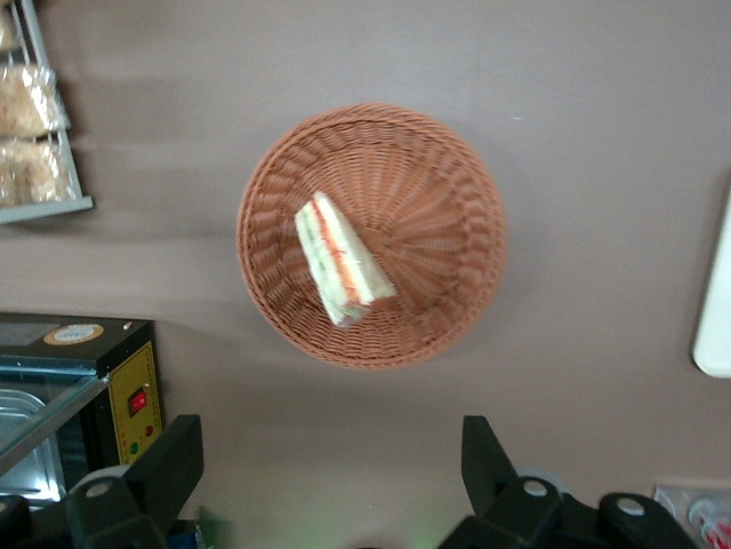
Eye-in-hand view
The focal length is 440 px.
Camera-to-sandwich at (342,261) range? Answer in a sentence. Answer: From the lens, the sandwich at (342,261) is about 44.6 centimetres away.
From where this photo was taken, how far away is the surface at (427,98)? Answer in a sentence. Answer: From where the picture was taken, the surface at (427,98) is about 48.9 centimetres away.
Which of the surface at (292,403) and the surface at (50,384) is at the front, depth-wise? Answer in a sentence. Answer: Of the surface at (50,384) and the surface at (292,403), the one nearer the lens is the surface at (50,384).
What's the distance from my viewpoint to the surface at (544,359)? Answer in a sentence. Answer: The range from the camera to the surface at (544,359) is 57.0 centimetres.
